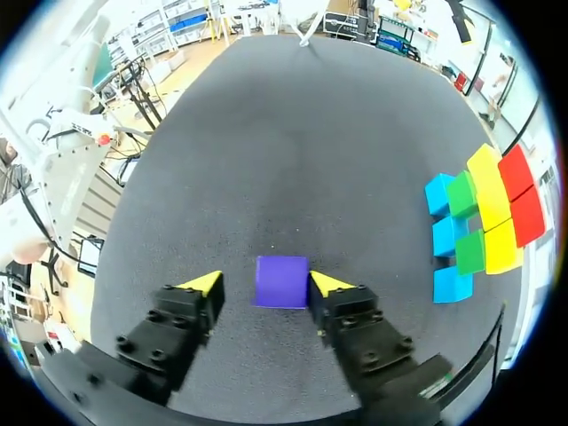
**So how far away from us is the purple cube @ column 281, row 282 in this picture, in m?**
Roughly 0.097 meters.

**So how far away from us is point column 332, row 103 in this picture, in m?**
Roughly 0.201 meters.

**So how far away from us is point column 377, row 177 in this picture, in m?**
Roughly 0.153 meters.

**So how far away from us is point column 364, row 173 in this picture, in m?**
Roughly 0.156 meters.

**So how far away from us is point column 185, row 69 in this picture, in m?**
Roughly 1.959 meters.

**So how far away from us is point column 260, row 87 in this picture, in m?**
Roughly 0.225 meters.

